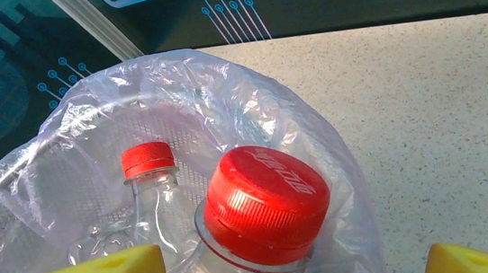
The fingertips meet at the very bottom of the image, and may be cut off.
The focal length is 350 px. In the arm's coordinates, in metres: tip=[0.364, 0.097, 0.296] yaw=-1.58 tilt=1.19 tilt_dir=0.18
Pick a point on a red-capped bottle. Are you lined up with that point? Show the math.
Red-capped bottle: pixel (266, 201)
Spot straight below the gripper: (294, 262)
Error right in the picture ≈ 0.003 m
Error up in the picture ≈ 0.007 m
Picture right, in the arm's axes = (cos(yaw), sin(yaw)) = (cos(-1.58), sin(-1.58)) = (-0.009, -1.000)
Picture up, in the arm's axes = (-sin(yaw), cos(yaw)) = (1.000, -0.009)
Move = error right × picture right + error up × picture up = 0.003 × (-0.009, -1.000) + 0.007 × (1.000, -0.009) = (0.007, -0.003) m
Target = tip + move = (0.364, 0.097) + (0.007, -0.003) = (0.371, 0.094) m
Distance to move = √(0.007² + (-0.003)²) = 0.008 m
Lined up (within 0.02 m)? 0.008 < 0.02, so yes
